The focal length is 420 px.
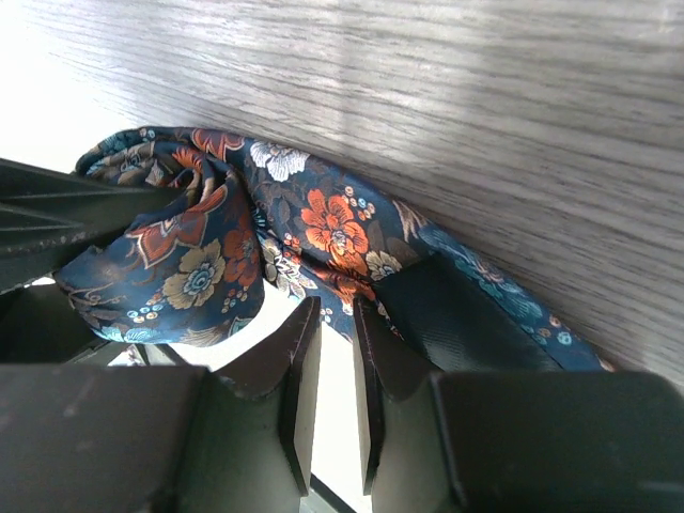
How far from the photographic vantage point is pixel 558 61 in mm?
74

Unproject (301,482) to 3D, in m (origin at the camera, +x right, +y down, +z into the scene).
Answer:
(-0.010, 0.053, 0.097)

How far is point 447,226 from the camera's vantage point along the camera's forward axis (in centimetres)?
10.9

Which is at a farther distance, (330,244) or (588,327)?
(330,244)

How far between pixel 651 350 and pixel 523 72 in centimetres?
6.6

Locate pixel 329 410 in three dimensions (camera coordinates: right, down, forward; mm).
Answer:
(-8, 86, 232)

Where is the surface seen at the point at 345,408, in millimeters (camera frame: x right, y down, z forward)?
(1, 79, 216)

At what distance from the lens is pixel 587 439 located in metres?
0.031

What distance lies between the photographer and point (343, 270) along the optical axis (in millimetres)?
136

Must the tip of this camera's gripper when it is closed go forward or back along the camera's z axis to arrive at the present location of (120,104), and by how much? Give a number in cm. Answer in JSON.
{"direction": "forward", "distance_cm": 4.9}

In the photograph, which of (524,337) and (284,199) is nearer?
(524,337)

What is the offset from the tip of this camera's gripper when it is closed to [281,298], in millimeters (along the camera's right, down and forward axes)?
(-26, 2, 46)

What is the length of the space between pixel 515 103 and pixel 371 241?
53 mm

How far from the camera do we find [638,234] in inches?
3.15

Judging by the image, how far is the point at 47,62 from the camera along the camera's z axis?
23.1cm

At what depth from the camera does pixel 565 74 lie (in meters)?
0.074

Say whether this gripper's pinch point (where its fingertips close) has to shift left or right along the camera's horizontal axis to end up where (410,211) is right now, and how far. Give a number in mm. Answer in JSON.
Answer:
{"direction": "right", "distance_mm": 20}

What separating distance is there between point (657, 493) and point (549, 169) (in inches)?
2.69

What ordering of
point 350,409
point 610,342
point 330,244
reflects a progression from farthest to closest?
point 350,409 > point 330,244 > point 610,342

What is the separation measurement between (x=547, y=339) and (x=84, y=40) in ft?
0.726

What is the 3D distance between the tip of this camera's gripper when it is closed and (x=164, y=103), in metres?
0.109

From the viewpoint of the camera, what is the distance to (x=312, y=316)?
0.415 feet

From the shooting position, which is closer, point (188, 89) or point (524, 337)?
point (524, 337)

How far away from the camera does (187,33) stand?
5.41 inches

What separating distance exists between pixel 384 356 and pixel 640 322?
0.056 m

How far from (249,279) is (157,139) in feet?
0.211

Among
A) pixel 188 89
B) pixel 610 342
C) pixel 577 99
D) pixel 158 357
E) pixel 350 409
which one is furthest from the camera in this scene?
pixel 158 357
